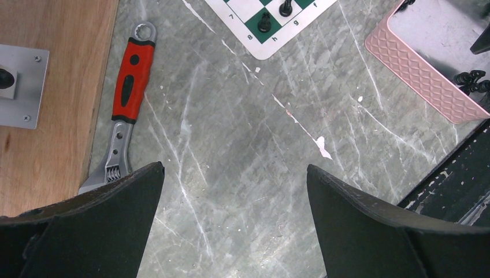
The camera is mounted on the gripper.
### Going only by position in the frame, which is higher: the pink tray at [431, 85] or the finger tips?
the pink tray at [431, 85]

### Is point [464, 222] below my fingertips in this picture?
yes

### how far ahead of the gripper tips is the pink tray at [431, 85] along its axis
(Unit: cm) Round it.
17

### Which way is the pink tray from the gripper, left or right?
right

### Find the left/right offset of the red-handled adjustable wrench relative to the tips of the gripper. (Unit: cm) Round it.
left 16

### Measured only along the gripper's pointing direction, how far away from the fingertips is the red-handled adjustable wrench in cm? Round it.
8

